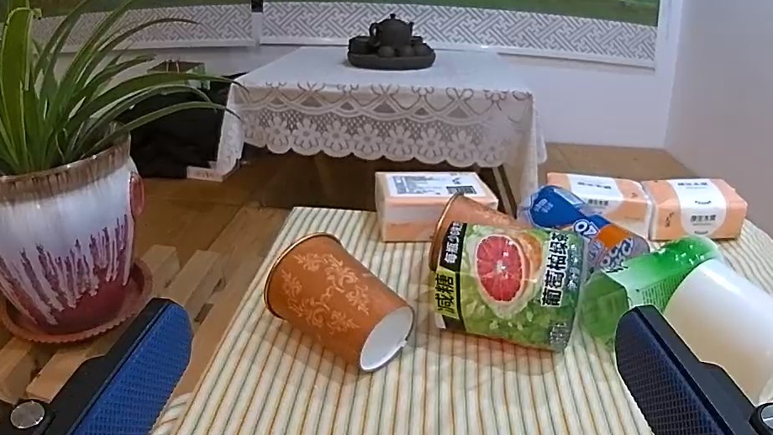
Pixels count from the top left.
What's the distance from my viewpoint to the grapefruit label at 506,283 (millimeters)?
The depth is 327 mm.
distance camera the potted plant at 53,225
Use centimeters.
29 cm.
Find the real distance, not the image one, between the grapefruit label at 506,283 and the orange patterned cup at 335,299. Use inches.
Estimated: 4 in.
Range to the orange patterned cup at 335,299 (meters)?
Around 0.32 m.
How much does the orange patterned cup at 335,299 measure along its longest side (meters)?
I'd say 0.10 m.
